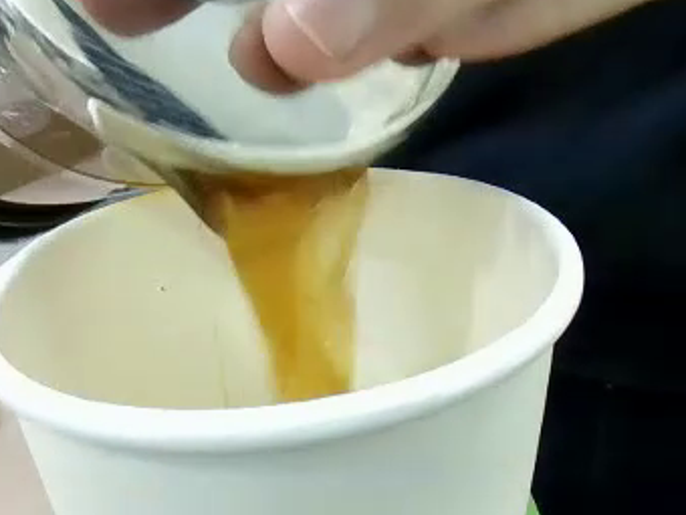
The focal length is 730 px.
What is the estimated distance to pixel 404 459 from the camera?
0.236ft

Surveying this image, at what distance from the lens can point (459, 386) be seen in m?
0.071

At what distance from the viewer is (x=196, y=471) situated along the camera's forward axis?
0.069 meters

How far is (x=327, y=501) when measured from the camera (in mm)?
72

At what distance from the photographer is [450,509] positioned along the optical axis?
7.9 centimetres

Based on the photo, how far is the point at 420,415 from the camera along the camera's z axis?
7.0 centimetres

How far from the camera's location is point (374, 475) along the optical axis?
0.234 ft

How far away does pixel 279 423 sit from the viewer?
6.6cm
